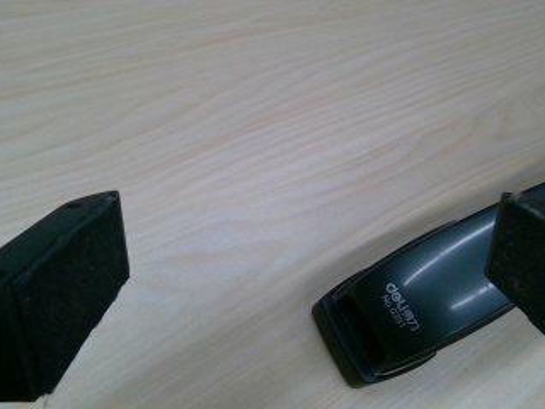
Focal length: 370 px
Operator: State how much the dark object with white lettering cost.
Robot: I can't tell what it cost from the photo.
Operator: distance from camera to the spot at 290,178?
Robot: 9.3 in
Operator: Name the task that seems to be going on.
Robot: reaching for a stapler
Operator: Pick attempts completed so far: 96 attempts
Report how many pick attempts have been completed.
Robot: 96 attempts have been completed.
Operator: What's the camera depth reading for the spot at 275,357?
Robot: 7.0 in
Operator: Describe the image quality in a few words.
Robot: dim and slightly grainy
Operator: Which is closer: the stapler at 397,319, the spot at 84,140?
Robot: the stapler at 397,319
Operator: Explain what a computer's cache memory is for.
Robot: It keeps frequently used data close to the processor so it can be reached faster.
